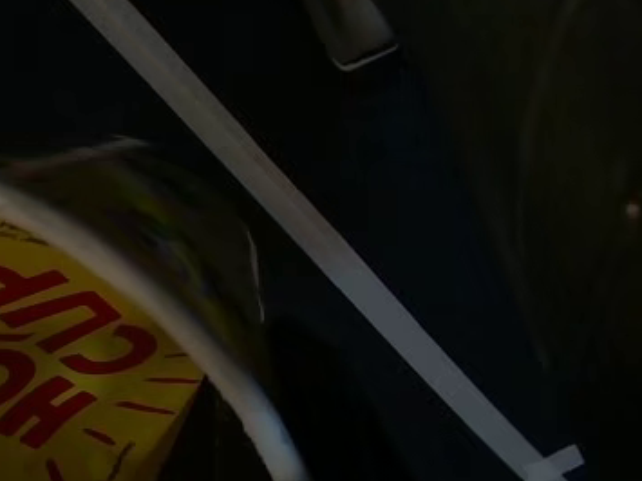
How far into the scene is point x=38, y=304, counting from the camera? Answer in centimetres. Round it.
11 centimetres.

Range to point x=51, y=384? Answer in centimetres. Round it.
11 centimetres.

Tell me how far into the scene point x=187, y=342 sits, measured from the camera. Answer in centimetres. Round it.
6 centimetres.

Guess how far point x=283, y=474 is from the lens. Answer in centimetres. Round it.
6 centimetres.

